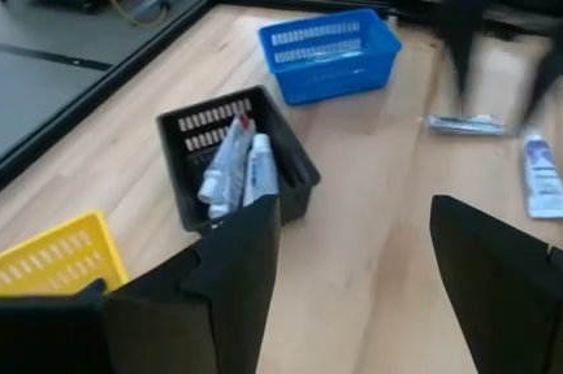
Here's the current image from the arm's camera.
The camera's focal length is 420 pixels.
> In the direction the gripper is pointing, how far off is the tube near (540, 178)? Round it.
25 cm.
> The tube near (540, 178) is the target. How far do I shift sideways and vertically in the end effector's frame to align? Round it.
Right 19 cm, down 10 cm.
